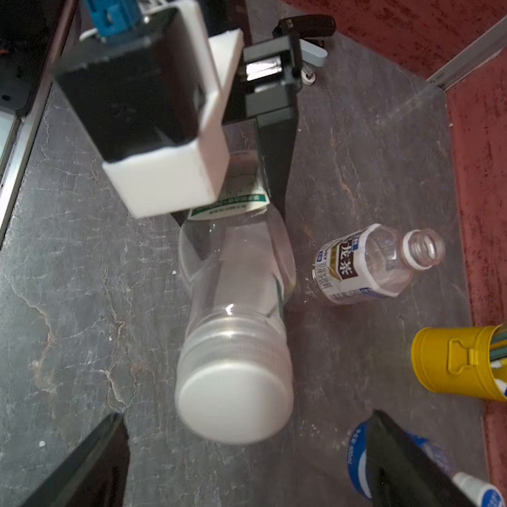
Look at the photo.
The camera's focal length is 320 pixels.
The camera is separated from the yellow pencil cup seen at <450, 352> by 0.432 m.
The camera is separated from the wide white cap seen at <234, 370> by 0.097 m.
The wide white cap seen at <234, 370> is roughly 0.037 m across.
